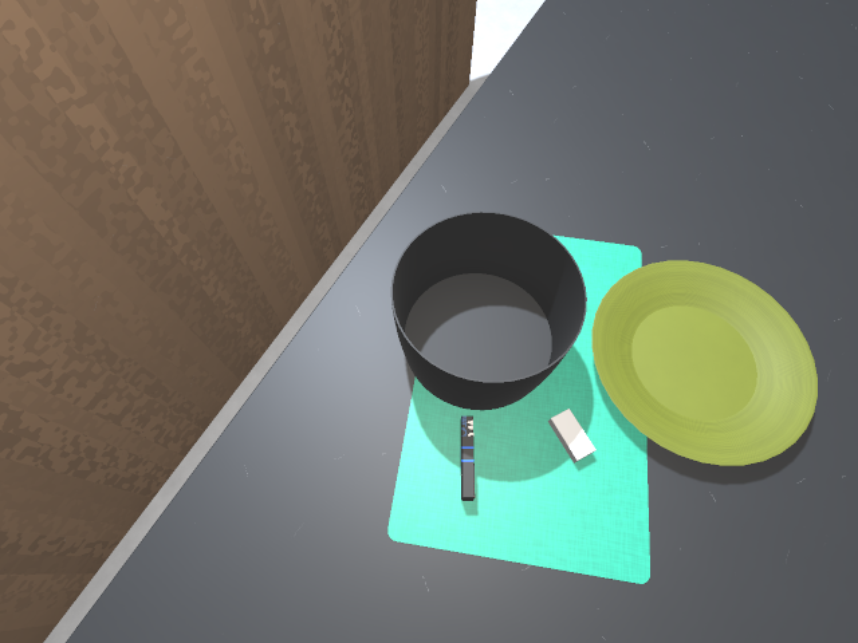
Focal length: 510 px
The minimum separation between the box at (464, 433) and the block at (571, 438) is 0.084 meters.
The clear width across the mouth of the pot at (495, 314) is 0.189 meters.
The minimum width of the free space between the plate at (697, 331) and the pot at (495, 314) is 0.037 meters.
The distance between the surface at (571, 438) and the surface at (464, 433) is 0.114 meters.
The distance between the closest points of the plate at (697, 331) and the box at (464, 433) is 0.147 meters.
